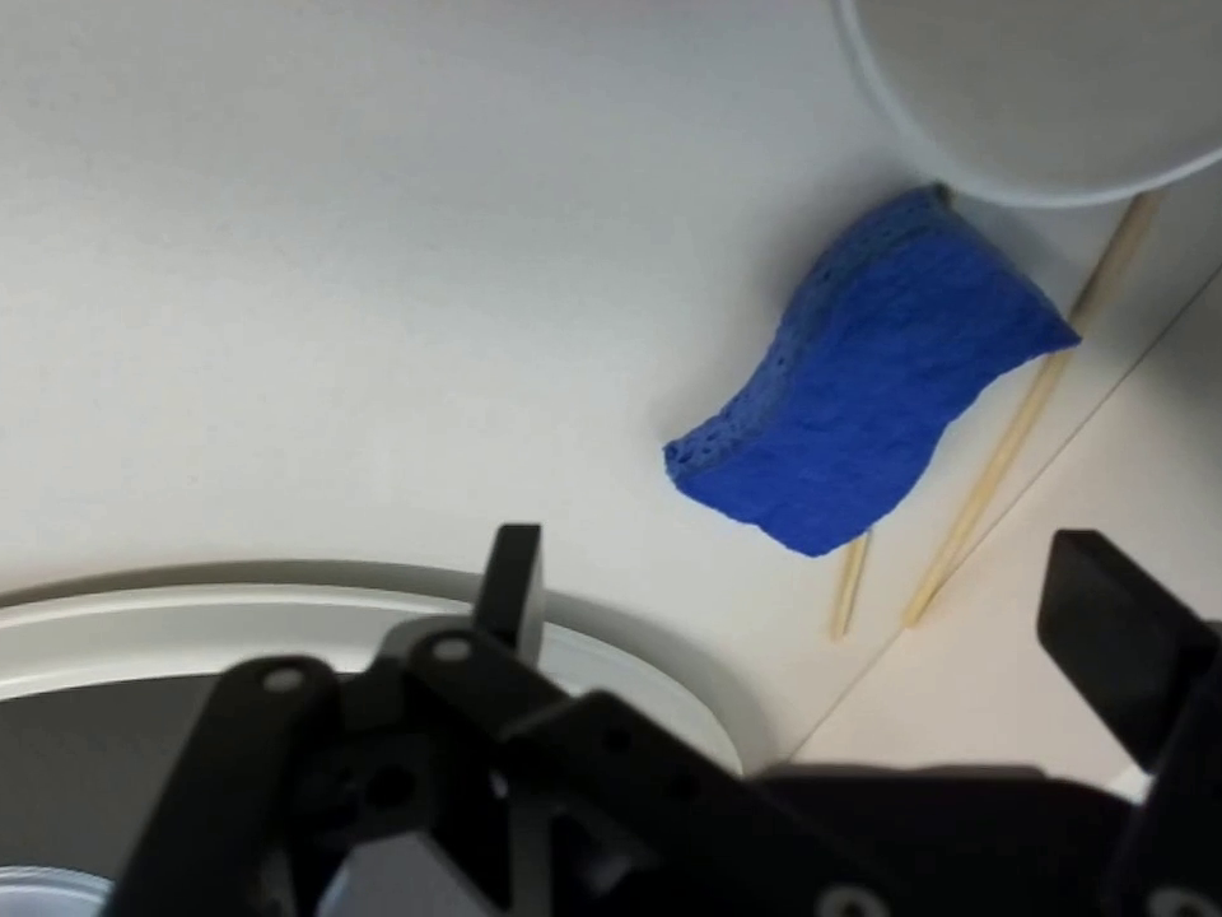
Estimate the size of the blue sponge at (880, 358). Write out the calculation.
Real span ≈ 11.1 cm
Edges: (714, 509), (999, 252)
Span in pixels = √((999 − 714)² + (509 − 252)²) = 384 px
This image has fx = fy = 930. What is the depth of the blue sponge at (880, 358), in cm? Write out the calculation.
Depth = focal length × real span ÷ span in pixels = 930 × 11.1 ÷ 384 = 26.9 cm
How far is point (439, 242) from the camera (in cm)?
23.9
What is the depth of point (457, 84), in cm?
21.3
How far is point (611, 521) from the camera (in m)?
0.325
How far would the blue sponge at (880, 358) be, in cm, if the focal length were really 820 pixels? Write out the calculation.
Depth = focal length × real span ÷ span in pixels = 820 × 11.1 ÷ 384 = 23.7 cm
